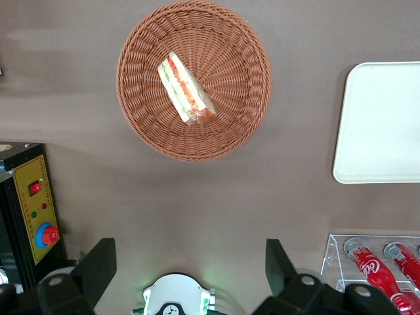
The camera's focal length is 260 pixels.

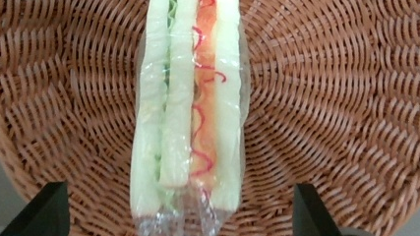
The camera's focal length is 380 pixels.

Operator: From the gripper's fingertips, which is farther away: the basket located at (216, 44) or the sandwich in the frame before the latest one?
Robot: The basket.
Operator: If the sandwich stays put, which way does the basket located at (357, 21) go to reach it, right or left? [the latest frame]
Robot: Left.
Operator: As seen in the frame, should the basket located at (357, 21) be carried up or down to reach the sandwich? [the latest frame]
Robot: Down.
